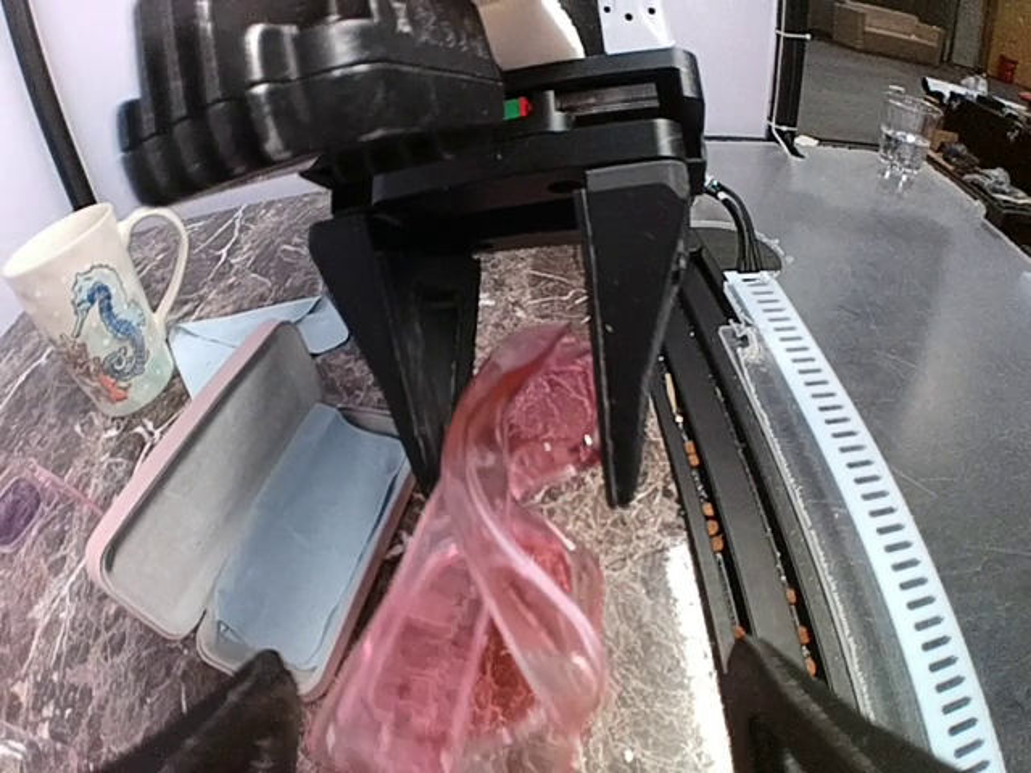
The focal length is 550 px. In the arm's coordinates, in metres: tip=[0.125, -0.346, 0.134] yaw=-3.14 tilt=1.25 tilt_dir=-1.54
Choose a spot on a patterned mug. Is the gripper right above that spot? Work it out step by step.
Patterned mug: at (73, 277)
Where the gripper would land: (541, 772)
Offset right in the image ≈ -0.275 m
Offset up in the image ≈ 0.216 m
Image right, in the arm's axes = (cos(yaw), sin(yaw)) = (cos(-3.14), sin(-3.14)) = (-1.000, -0.002)
Image up, in the arm's axes = (-sin(yaw), cos(yaw)) = (0.002, -1.000)
Move = offset right · image right + offset up · image up = -0.275 · (-1.000, -0.002) + 0.216 · (0.002, -1.000) = (0.275, -0.215) m
Goal = tip + move = (0.125, -0.346) + (0.275, -0.215) = (0.400, -0.561) m
Distance to move = √(0.275² + (-0.215)²) = 0.349 m
Lined up (within 0.02 m)? 0.349 ≥ 0.02, so no
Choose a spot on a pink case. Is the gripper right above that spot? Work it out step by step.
Pink case: at (158, 548)
Where the gripper would land: (541, 772)
Offset right in the image ≈ -0.154 m
Offset up in the image ≈ 0.068 m
Image right, in the arm's axes = (cos(yaw), sin(yaw)) = (cos(-3.14), sin(-3.14)) = (-1.000, -0.002)
Image up, in the arm's axes = (-sin(yaw), cos(yaw)) = (0.002, -1.000)
Move = offset right · image right + offset up · image up = -0.154 · (-1.000, -0.002) + 0.068 · (0.002, -1.000) = (0.154, -0.068) m
Goal = tip + move = (0.125, -0.346) + (0.154, -0.068) = (0.279, -0.414) m
Distance to move = √(0.154² + (-0.068)²) = 0.168 m
Lined up (within 0.02 m)? 0.168 ≥ 0.02, so no
